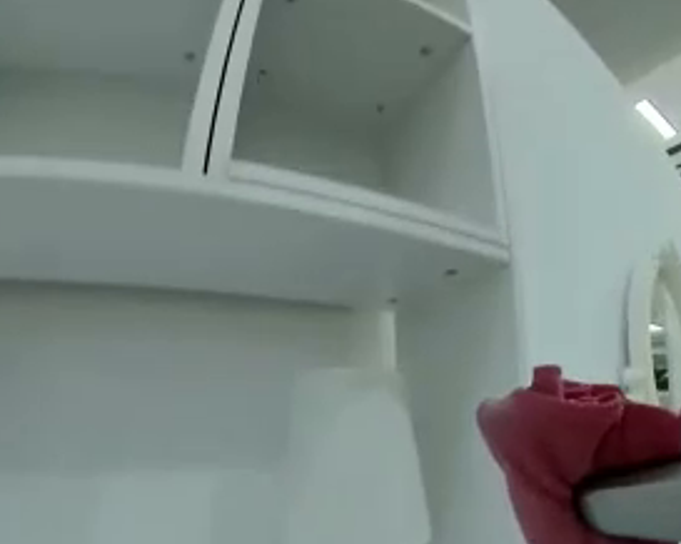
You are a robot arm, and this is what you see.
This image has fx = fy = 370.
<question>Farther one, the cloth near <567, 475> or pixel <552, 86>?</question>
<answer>My answer is pixel <552, 86>.</answer>
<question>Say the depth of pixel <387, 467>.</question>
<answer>29.4 cm, roughly.</answer>
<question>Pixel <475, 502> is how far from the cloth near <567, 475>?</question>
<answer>They're about 26.9 cm apart.</answer>
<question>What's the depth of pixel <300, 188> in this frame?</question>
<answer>28.6 cm from the camera.</answer>
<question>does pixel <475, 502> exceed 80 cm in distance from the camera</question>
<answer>No</answer>
